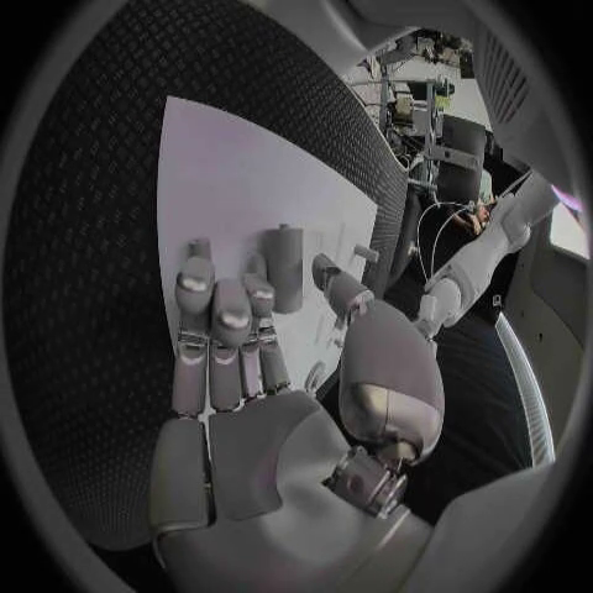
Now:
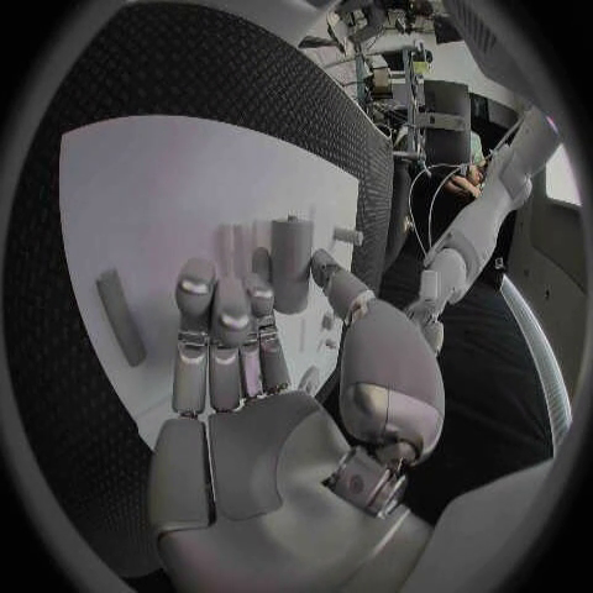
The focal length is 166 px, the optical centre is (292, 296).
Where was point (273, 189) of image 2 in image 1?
[317, 204]
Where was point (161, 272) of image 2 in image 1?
[232, 250]
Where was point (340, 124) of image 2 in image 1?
[368, 155]
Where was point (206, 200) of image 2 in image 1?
[273, 203]
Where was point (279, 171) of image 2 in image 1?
[323, 190]
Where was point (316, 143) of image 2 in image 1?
[350, 171]
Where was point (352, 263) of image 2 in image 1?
[362, 276]
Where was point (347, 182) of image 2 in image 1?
[367, 205]
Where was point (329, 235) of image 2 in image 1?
[350, 250]
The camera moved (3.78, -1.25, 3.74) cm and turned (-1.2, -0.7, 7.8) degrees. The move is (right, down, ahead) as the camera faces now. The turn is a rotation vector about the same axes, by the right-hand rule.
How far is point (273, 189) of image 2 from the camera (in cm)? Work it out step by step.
Match in image 1: (317, 204)
Lens distortion: too large to triangulate
Estimated depth ≈ 14.7 cm
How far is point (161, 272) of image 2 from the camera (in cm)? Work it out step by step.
Match in image 1: (232, 250)
Lens distortion: too large to triangulate
Estimated depth ≈ 9.2 cm
